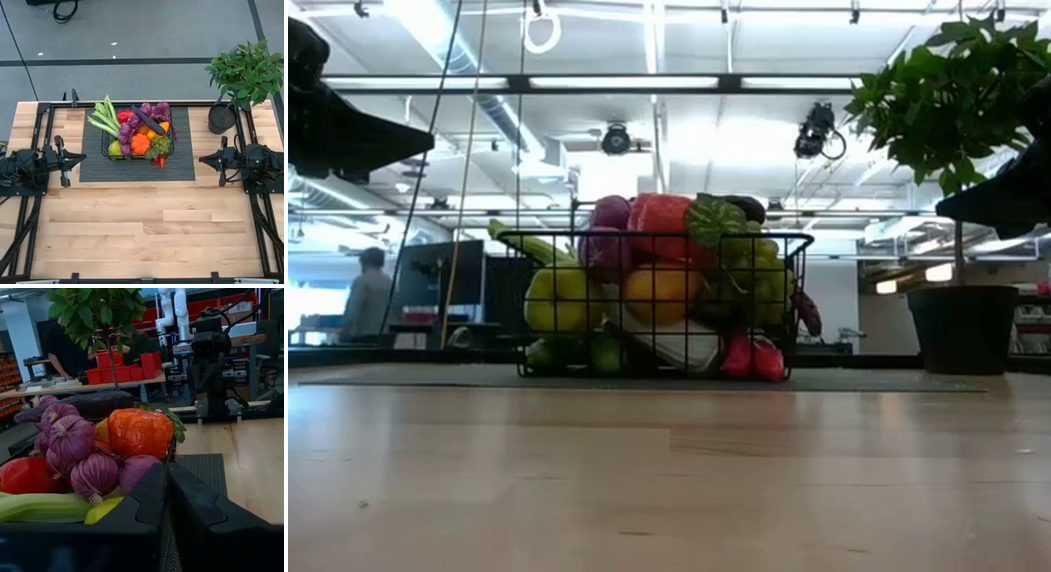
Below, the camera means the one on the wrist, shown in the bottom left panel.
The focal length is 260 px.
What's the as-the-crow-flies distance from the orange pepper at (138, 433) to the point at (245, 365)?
0.406 m

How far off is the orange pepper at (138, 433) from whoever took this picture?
0.285 m

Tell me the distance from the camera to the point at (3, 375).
4.601 m

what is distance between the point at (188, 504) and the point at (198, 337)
0.538 m

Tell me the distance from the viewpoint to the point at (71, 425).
0.263 m

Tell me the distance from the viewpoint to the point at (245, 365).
0.576 m

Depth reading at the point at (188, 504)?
0.078 m

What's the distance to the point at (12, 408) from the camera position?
4.507 m

